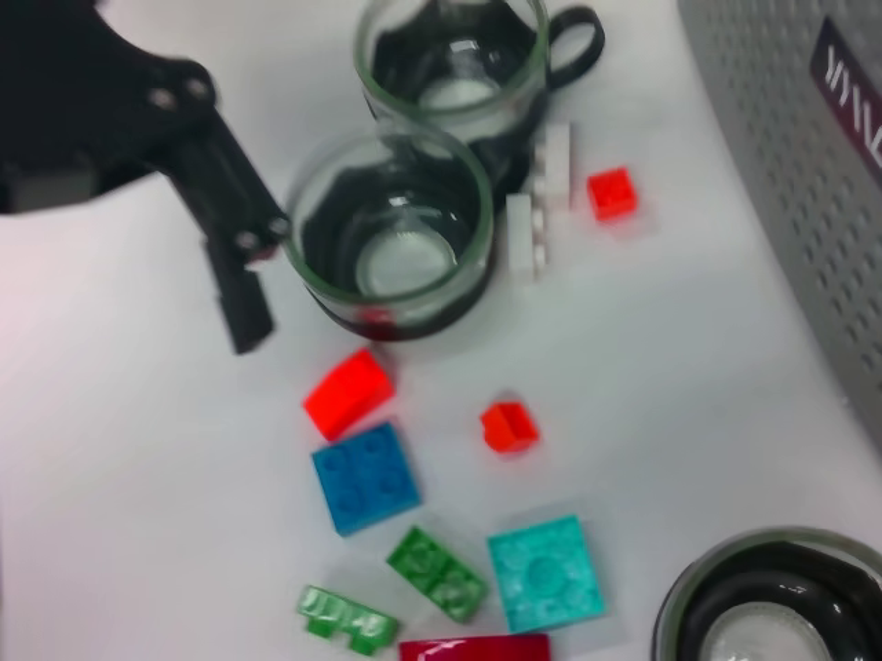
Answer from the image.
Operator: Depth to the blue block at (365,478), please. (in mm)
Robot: ~291 millimetres
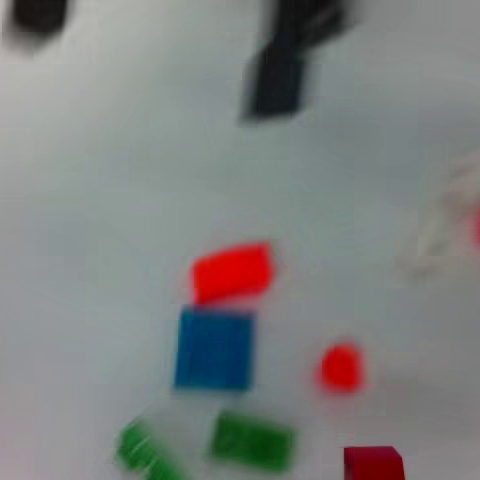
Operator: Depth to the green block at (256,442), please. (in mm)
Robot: ~253 millimetres
